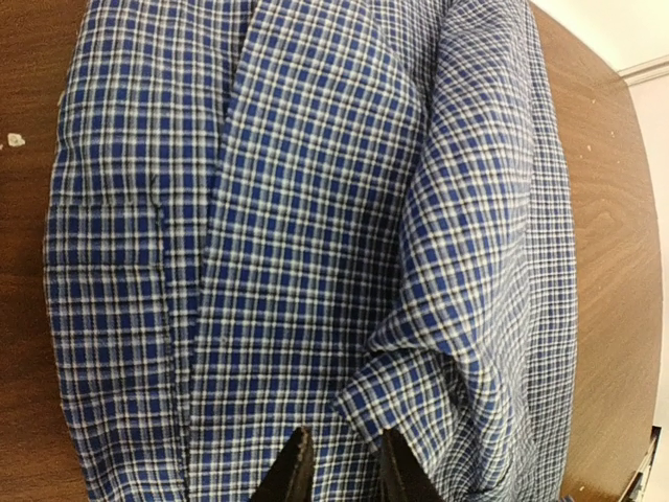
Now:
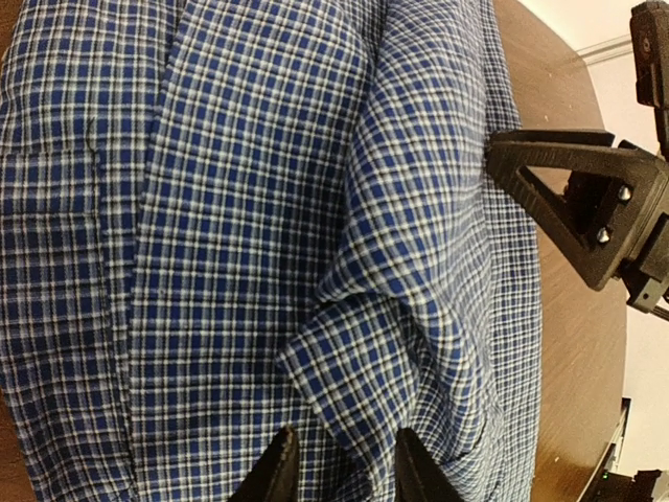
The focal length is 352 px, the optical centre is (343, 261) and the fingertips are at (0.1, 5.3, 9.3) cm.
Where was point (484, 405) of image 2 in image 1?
[511, 448]
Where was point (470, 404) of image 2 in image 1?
[497, 448]
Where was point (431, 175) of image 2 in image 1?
[482, 236]
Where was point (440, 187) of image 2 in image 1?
[490, 248]
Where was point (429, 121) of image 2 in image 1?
[481, 181]
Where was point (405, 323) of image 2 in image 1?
[448, 369]
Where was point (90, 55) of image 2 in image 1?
[148, 106]
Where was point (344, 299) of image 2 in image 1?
[396, 350]
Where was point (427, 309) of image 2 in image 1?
[469, 367]
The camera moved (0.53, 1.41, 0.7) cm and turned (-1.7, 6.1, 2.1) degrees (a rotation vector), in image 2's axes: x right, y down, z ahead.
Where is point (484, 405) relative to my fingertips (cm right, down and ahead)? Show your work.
In image 1: (511, 448)
Lens distortion: too large to triangulate
Estimated depth: about 12.1 cm
Right of the camera: about 5.5 cm
Down from the camera: about 5.5 cm
Offset = (right, down, depth) - fingertips = (5.5, 5.5, 12.1) - (0.1, 5.3, 9.3) = (5.4, 0.2, 2.8) cm
Between the fingers? no
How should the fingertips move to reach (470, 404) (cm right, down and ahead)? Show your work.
In image 1: (497, 448)
Lens distortion: too large to triangulate
Estimated depth: about 11.0 cm
Right of the camera: about 4.4 cm
Down from the camera: about 4.9 cm
Offset = (right, down, depth) - fingertips = (4.4, 4.9, 11.0) - (0.1, 5.3, 9.3) = (4.3, -0.4, 1.7) cm
Between the fingers? no
